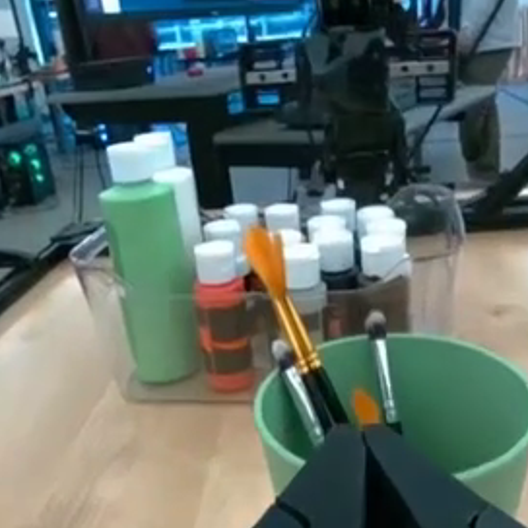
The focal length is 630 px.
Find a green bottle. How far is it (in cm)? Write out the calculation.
Position in the image: (152, 264)
Endpoints: (128, 144), (175, 382)
Apparent size = √((175 − 128)² + (382 − 144)²) = 243 px
Actual size ≈ 16.2 cm
Distance = focal length × actual size ÷ apparent size = 630 × 16.2 ÷ 243 = 42.0 cm
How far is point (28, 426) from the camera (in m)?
0.433
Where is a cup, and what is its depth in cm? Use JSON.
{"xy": [468, 396], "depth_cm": 22.1}
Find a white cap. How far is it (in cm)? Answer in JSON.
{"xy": [212, 253], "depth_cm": 41.6}
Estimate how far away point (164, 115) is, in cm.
120.9
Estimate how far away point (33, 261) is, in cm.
69.9
